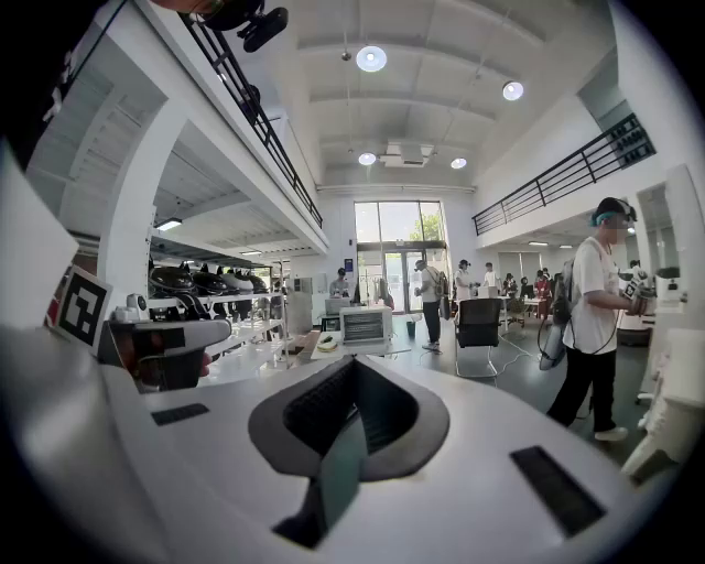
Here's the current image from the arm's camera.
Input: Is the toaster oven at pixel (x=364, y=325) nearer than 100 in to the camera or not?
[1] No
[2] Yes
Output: [2]
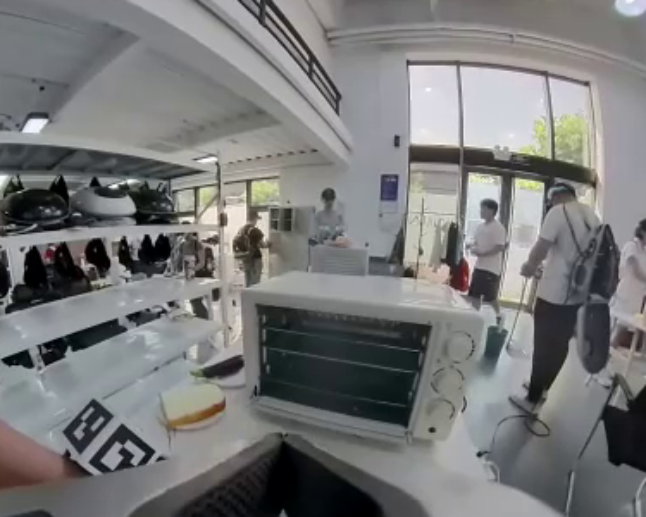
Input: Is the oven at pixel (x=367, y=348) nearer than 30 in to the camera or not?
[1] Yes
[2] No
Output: [1]
